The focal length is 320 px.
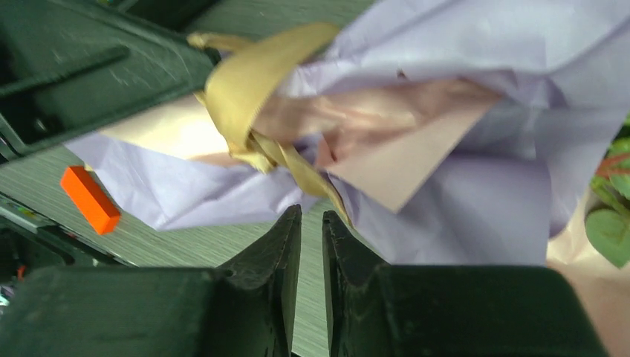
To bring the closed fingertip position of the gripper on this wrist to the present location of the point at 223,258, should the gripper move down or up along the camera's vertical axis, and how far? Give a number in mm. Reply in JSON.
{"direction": "down", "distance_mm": 51}

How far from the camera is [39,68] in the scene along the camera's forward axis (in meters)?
0.126

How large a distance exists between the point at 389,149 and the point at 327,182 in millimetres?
32

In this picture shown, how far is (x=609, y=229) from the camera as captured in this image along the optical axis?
17.1cm

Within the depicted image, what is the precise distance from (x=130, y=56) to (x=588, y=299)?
0.856 ft

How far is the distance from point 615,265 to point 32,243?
52.9 cm

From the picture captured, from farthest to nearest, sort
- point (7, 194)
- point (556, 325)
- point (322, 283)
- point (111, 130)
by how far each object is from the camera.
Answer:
1. point (7, 194)
2. point (322, 283)
3. point (111, 130)
4. point (556, 325)

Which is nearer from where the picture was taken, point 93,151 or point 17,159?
point 17,159

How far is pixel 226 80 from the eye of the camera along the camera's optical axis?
5.20 inches

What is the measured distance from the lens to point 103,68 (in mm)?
129

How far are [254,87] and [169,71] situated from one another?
0.040 metres

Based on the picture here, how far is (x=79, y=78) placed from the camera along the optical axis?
0.129 meters

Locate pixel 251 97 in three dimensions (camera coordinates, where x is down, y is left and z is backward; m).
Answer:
(-0.032, 0.025, -0.125)

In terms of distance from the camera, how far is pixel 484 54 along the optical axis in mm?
102

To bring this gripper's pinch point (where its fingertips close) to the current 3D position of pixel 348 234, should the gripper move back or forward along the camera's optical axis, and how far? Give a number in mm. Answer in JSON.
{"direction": "back", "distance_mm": 41}

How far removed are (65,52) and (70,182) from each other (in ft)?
0.851

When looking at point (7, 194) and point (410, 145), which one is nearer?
point (410, 145)

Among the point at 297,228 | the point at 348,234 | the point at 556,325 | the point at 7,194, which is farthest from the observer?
the point at 7,194

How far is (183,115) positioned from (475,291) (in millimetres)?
171

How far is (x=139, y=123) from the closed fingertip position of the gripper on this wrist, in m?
0.109

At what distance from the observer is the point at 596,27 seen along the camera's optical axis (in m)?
0.091

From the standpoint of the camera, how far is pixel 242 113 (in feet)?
0.414

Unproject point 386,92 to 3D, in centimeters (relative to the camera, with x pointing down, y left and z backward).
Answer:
(-3.5, -2.8, -13.0)

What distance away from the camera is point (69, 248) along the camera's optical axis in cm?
35.7

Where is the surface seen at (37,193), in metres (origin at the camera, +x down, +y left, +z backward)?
(0.015, 0.327, -0.372)

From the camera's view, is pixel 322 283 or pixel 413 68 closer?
pixel 413 68

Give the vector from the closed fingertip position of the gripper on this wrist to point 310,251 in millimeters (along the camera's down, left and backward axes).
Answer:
(38, 2, -97)
